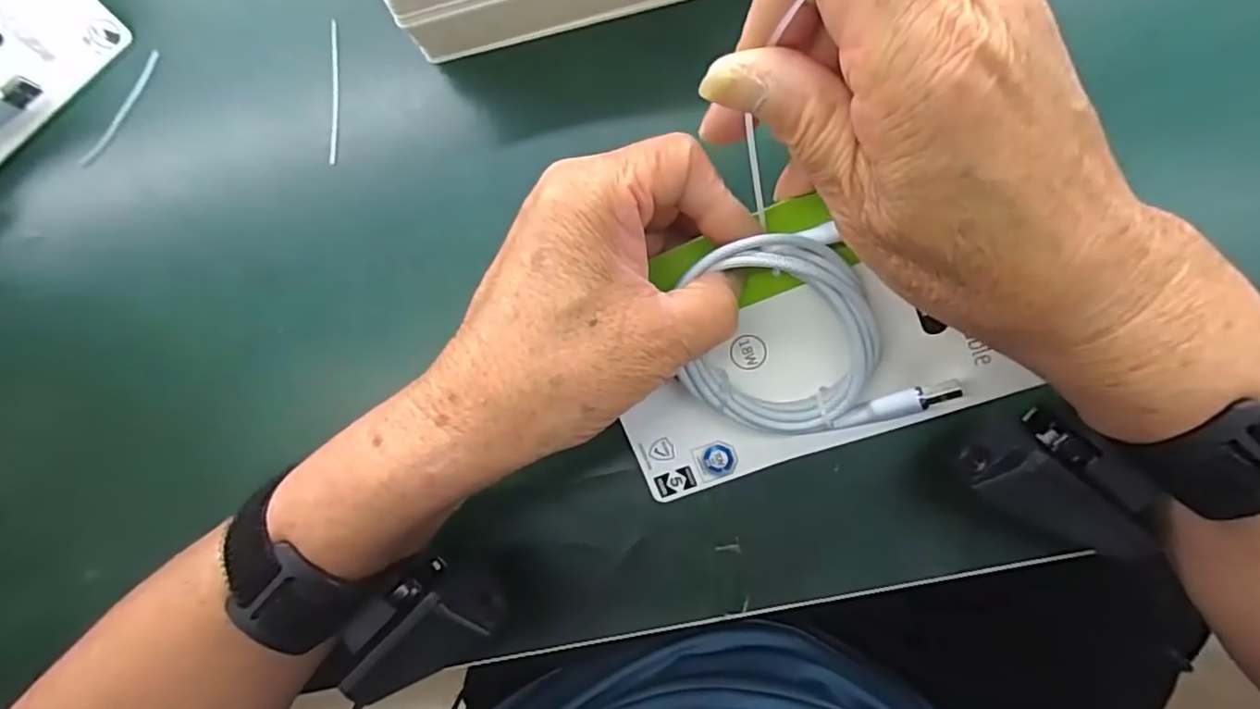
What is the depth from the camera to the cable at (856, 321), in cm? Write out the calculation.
Edge pixels: (679, 380), (957, 380)
True size across the line of sight: about 10.5 cm
Apparent size = 957 - 679 = 278 px
Focal length: about 620 px
Depth = focal length * true size / apparent size = 620 * 10.5 / 278 = 23.4 cm
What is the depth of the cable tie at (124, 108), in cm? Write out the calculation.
Edge pixels: (159, 53), (84, 167)
True size across the line of sight: about 6.9 cm
Apparent size = sqrt((159 - 84)^2 + (167 - 53)^2) = 136 px
Depth = focal length * true size / apparent size = 620 * 6.9 / 136 = 31.5 cm
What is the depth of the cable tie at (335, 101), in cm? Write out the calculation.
Edge pixels: (336, 20), (334, 165)
True size across the line of sight: about 7.1 cm
Apparent size = sqrt((336 - 334)^2 + (165 - 20)^2) = 145 px
Depth = focal length * true size / apparent size = 620 * 7.1 / 145 = 30.4 cm
